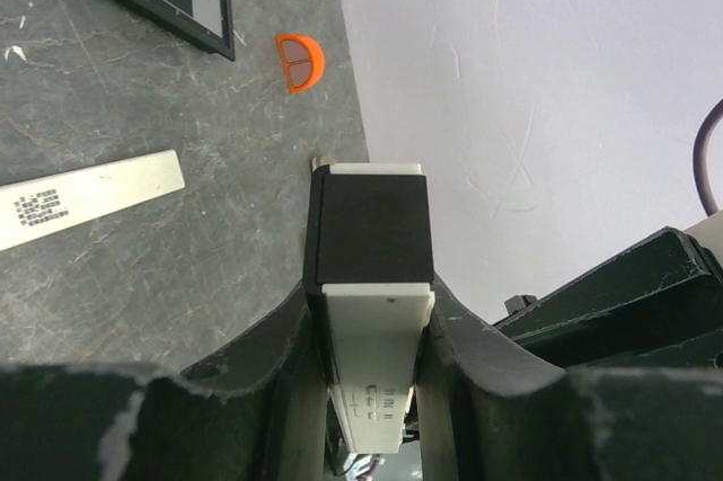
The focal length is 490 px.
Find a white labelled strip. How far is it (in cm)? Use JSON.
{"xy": [20, 211], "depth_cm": 23.3}
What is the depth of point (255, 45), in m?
0.489
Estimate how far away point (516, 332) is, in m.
0.189
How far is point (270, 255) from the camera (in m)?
0.461
